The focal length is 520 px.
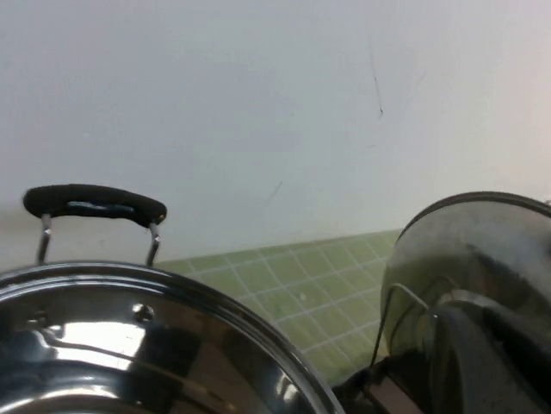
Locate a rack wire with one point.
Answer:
[381,324]

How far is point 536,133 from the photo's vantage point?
0.800m

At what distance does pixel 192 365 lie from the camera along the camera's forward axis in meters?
0.353

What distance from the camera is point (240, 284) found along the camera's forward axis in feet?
1.815

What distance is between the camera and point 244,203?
0.533 m

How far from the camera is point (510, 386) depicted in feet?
0.255

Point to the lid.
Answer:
[482,251]

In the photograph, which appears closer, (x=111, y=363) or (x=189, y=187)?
(x=111, y=363)

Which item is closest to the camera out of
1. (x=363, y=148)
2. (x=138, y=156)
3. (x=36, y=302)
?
(x=36, y=302)

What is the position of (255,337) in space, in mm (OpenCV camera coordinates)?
(-11, 80, 338)

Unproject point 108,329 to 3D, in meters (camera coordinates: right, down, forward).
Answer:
(-0.104, 0.074, 0.333)

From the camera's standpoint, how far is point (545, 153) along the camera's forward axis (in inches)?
34.17

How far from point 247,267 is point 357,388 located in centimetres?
18.0

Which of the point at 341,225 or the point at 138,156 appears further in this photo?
the point at 341,225

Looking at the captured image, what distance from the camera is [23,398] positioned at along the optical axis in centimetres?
31.8

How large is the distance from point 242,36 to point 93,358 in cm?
25.1

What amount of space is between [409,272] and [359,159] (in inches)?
7.81

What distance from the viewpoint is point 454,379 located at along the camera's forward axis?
0.096 metres

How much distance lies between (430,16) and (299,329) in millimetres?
329
